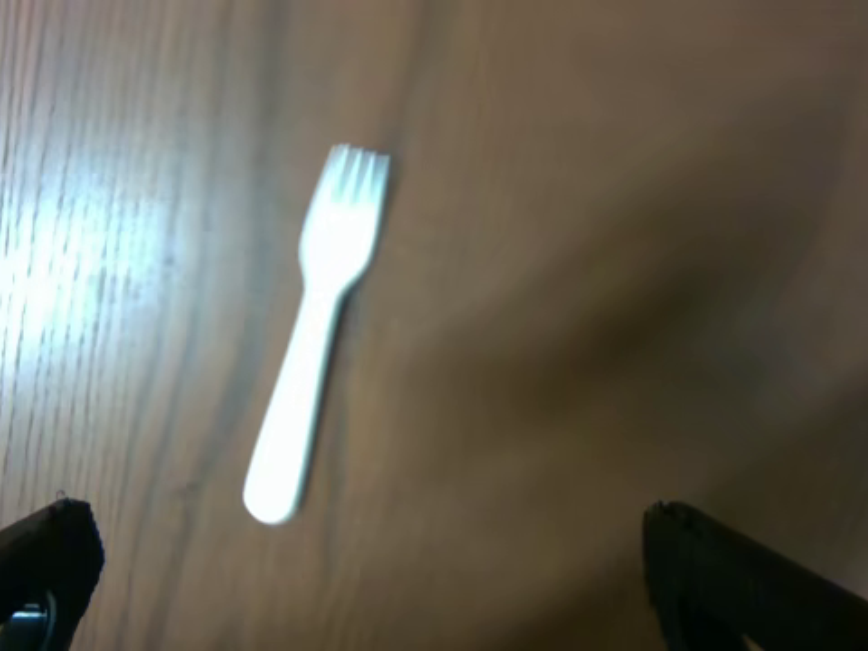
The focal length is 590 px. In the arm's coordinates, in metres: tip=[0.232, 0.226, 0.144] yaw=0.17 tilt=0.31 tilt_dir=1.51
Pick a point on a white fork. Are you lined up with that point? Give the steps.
White fork: at (342, 225)
Spot straight below the gripper: (335, 349)
Offset right in the picture: about 0.003 m
Offset up in the picture: about 0.051 m
Picture right, in the arm's axes = (cos(yaw), sin(yaw)) = (cos(0.17), sin(0.17)) = (0.986, 0.169)
Picture up, in the arm's axes = (-sin(yaw), cos(yaw)) = (-0.169, 0.986)
Move = offset right * picture right + offset up * picture up = 0.003 * (0.986, 0.169) + 0.051 * (-0.169, 0.986) = (-0.006, 0.051) m
Goal = tip + move = (0.232, 0.226) + (-0.006, 0.051) = (0.226, 0.277) m
Distance to move = sqrt((-0.006)^2 + 0.051^2) = 0.051 m
Lined up (within 0.02 m)? 0.051 >= 0.02, so no
